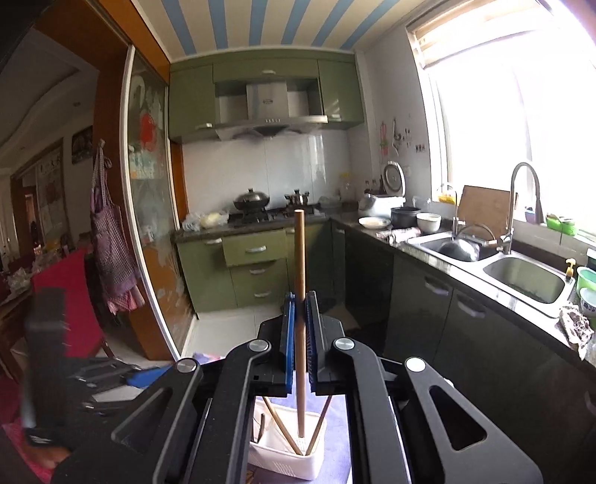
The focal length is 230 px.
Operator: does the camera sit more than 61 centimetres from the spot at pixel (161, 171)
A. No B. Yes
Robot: B
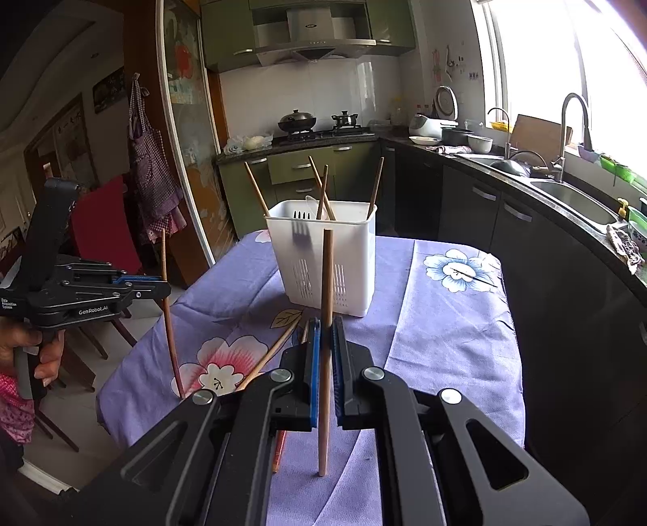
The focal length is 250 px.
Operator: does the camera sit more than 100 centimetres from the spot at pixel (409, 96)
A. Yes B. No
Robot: A
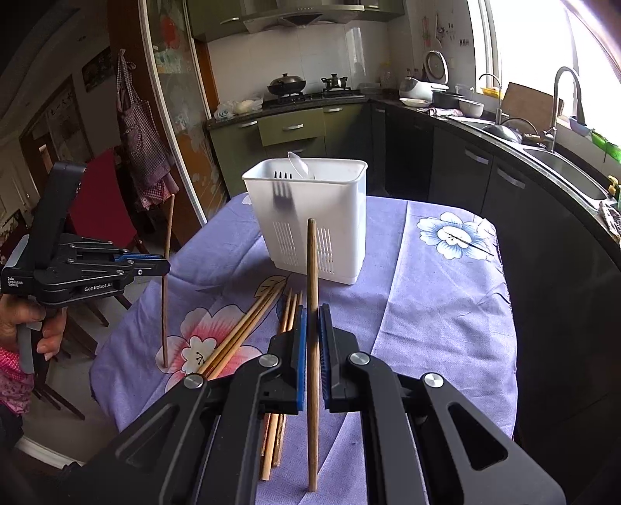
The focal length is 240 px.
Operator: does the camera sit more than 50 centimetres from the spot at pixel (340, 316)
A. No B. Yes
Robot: A
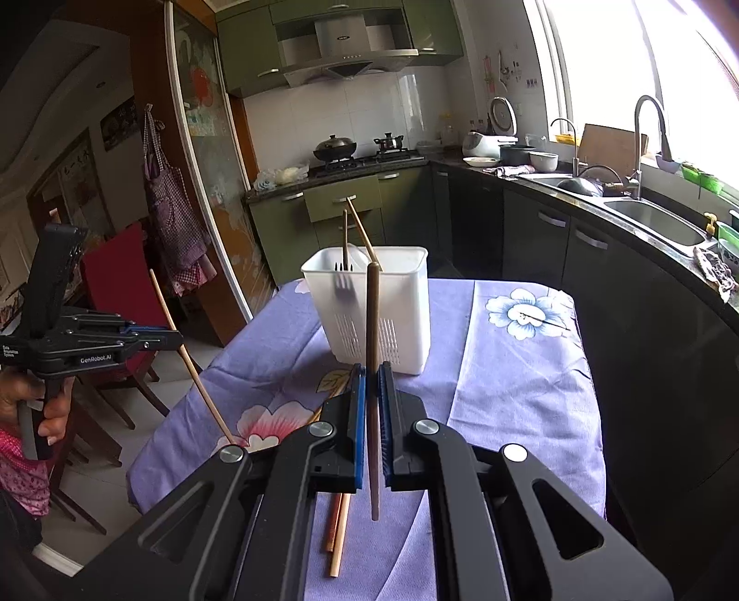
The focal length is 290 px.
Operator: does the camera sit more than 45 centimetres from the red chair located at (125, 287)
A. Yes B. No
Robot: A
